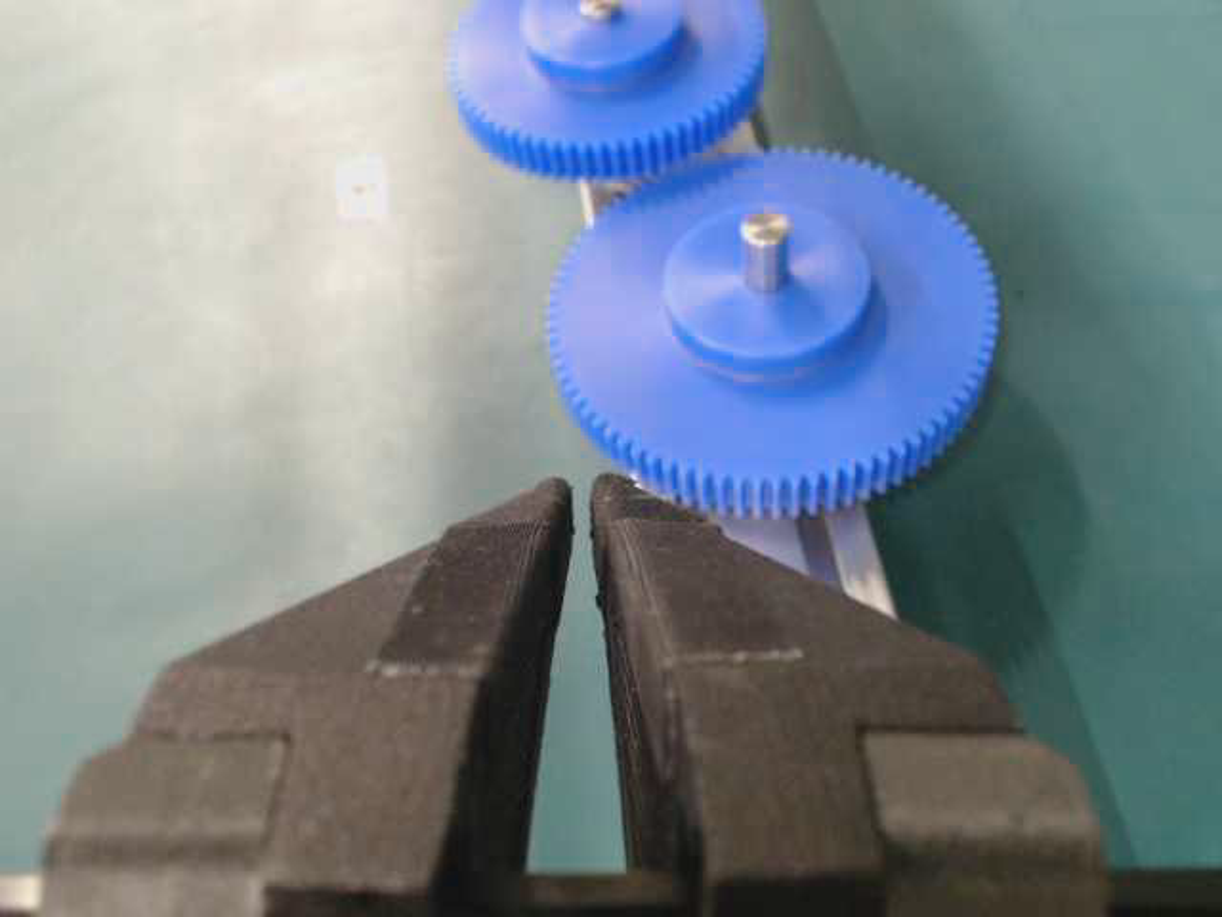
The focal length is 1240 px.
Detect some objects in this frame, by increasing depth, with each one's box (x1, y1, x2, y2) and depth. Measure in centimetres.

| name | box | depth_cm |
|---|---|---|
| blue plastic gear | [548, 151, 999, 516] | 31.4 |
| metal rail | [579, 115, 897, 619] | 31.7 |
| blue plastic gear | [449, 0, 768, 180] | 36.5 |

